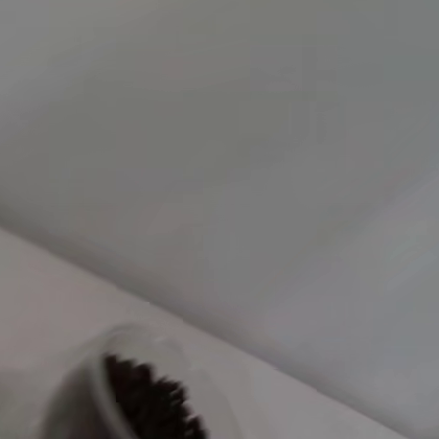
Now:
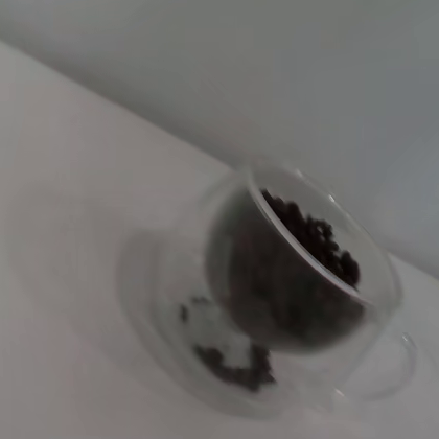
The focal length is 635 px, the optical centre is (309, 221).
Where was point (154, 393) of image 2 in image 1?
out of view
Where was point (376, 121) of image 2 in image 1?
[253, 241]
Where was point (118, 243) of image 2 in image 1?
out of view
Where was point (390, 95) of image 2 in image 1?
[268, 219]
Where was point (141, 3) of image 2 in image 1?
[12, 123]
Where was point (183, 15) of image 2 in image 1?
[58, 136]
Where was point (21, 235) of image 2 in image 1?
out of view
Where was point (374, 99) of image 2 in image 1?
[252, 222]
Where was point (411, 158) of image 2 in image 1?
[285, 275]
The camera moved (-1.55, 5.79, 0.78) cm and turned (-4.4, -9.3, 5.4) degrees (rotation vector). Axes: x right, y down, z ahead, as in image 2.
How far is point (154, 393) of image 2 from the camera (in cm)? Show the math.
Match in image 1: out of view, so can't triangulate
Estimated depth ≈ 23.8 cm
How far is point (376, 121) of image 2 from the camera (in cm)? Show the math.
Match in image 1: (253, 241)
Lens distortion: small
Corrected for the turn = (253, 241) rotated by (4.4, 9.3, -5.4) degrees = (356, 192)
Disparity in y = 192 - 121 = 71 px
Pixels from centre = 192 - 221 = -29 px
Depth = (focal length · move down - pixels from centre · move ahead) / disparity = (635 · 5.79 - (-29) · 0.78) / 71 = (3676.65 - (-22.62)) / 71 = 3699.27 / 71 = 52.1 cm
